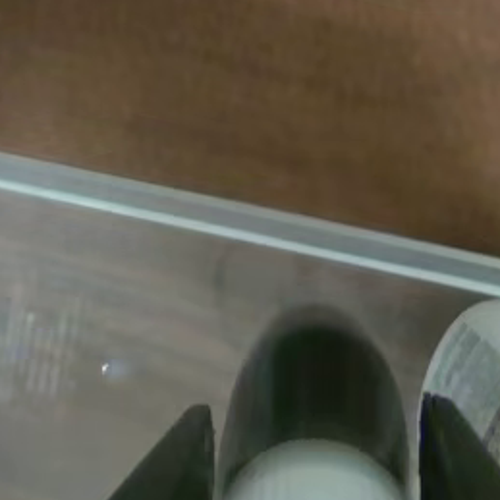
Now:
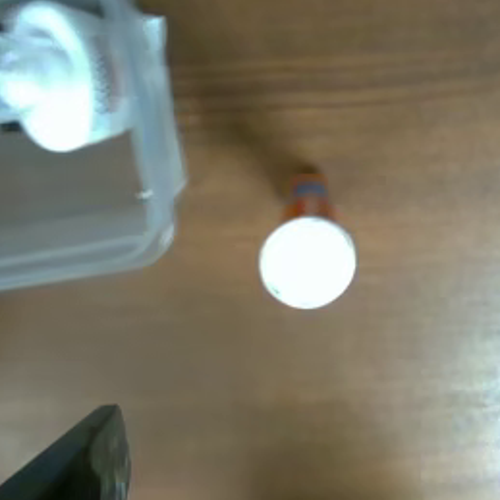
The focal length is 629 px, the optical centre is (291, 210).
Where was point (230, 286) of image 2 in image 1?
out of view
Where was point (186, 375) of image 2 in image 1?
out of view
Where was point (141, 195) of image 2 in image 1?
out of view
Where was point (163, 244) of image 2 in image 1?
out of view
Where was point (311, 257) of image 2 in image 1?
out of view
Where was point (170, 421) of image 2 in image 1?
out of view
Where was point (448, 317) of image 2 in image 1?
out of view
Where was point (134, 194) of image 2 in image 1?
out of view
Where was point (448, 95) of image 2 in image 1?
out of view
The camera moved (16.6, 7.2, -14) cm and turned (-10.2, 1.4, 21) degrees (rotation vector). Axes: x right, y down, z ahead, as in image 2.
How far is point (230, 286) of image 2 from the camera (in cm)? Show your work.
In image 1: out of view, so can't triangulate
Depth by eye ≈ 38.1 cm
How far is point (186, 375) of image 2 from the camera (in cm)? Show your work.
In image 1: out of view, so can't triangulate
Depth by eye ≈ 39.5 cm
